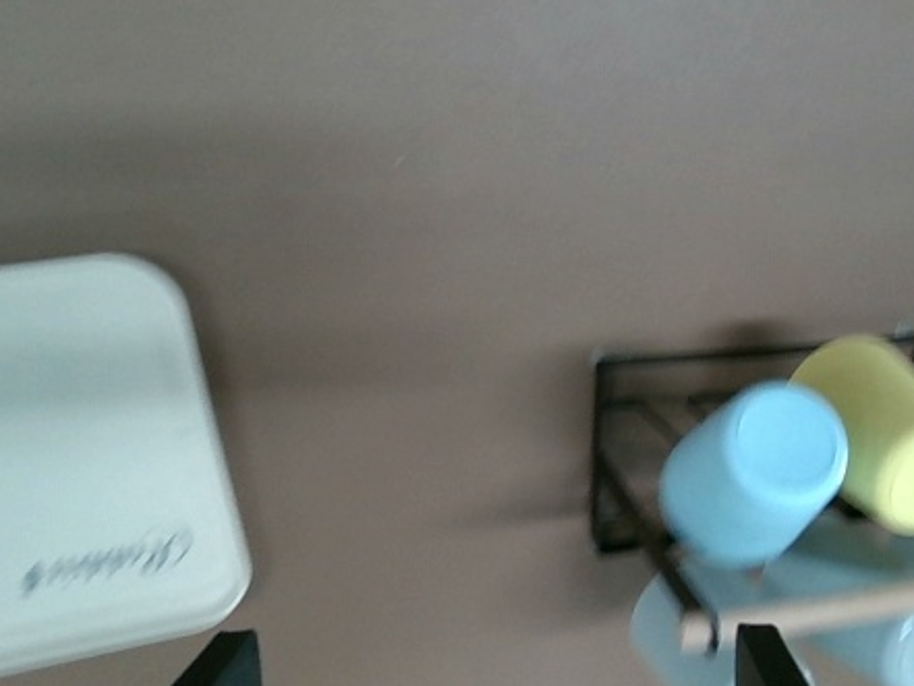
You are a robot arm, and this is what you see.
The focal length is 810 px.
Prompt: Along the approach axis only, how far from the fingertips to the light blue handleless tumbler at pixel (747, 479)? I need it in cm. No need to be exact.
Response: 18

Prompt: Could you estimate how far the rack at pixel (651, 396) is from the camera? I need it in cm. No need to be exact.
Response: 50

Prompt: Say whether the arm needs to shift left or right to align with the rack at pixel (651, 396).
Response: right

